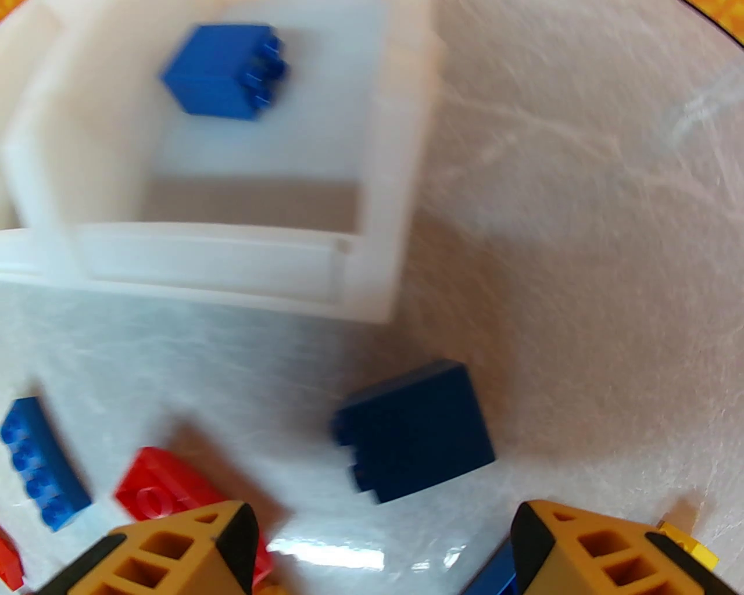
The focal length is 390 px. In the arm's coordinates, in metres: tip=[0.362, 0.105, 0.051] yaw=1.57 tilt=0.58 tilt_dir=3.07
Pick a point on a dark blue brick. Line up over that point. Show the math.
Dark blue brick: pixel (412, 438)
Where the gripper would land: (380, 492)
Gap right in the image: about 0.009 m
Gap up in the image: about 0.017 m
Image right, in the arm's axes = (cos(yaw), sin(yaw)) = (cos(1.57), sin(1.57)) = (0.001, 1.000)
Image up, in the arm's axes = (-sin(yaw), cos(yaw)) = (-1.000, 0.001)
Move = gap right * image right + gap up * image up = 0.009 * (0.001, 1.000) + 0.017 * (-1.000, 0.001) = (-0.017, 0.009) m
Goal = tip + move = (0.362, 0.105) + (-0.017, 0.009) = (0.345, 0.114) m
Length of the move = sqrt((-0.017)^2 + 0.009^2) = 0.019 m
Already lined up (within 0.02 m)? 0.019 < 0.02, so yes
